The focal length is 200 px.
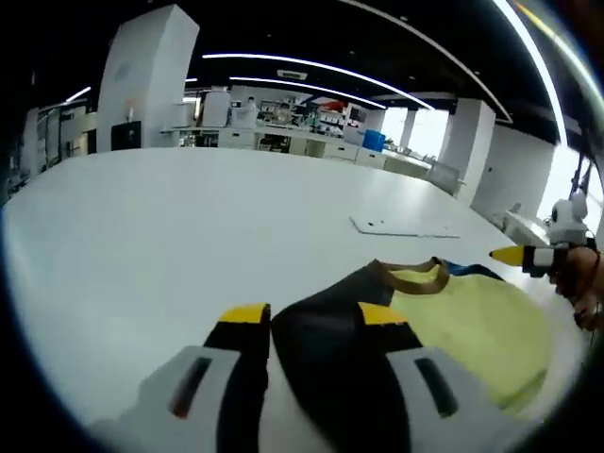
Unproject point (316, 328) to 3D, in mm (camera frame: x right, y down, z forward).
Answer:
(5, 85, 142)

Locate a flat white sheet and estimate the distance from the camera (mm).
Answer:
(401, 226), 372 mm

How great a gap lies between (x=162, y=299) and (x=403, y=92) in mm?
6262

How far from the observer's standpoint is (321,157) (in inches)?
87.60

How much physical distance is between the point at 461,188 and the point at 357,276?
4.34 m

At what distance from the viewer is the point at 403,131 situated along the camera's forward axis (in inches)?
218.36

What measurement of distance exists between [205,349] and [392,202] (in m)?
0.53

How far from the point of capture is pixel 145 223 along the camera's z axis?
22.6 cm

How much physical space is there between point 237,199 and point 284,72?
20.642 ft

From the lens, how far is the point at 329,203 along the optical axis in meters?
0.41

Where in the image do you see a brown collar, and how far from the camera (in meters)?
[411,276], 0.227 meters

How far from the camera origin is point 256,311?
10.0 centimetres

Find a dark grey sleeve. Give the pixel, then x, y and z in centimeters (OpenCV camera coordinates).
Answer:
(321, 359), at (0.8, 9.8, 11.8)

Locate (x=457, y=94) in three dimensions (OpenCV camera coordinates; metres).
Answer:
(3.465, -2.991, 2.971)

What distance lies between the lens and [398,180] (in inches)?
31.88

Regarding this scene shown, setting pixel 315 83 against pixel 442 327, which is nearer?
pixel 442 327

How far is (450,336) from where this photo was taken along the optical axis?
14.1 centimetres

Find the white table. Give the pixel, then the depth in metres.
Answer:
(142, 236), 0.199 metres

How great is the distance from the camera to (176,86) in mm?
1773

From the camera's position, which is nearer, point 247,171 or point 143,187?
point 143,187
